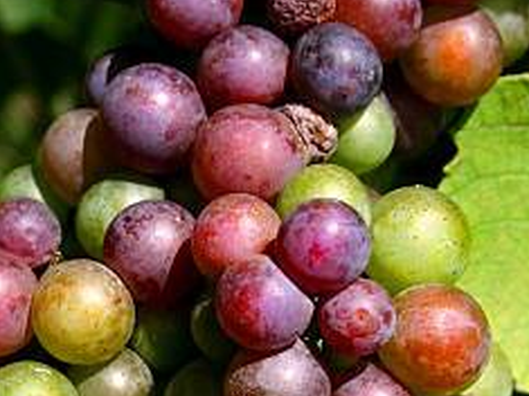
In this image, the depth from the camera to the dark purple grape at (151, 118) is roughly 0.350 metres.
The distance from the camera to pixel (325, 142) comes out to 0.353 metres.
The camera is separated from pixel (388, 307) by 0.341 metres.
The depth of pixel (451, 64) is 0.362 metres.
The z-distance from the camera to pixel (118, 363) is 0.358 metres.
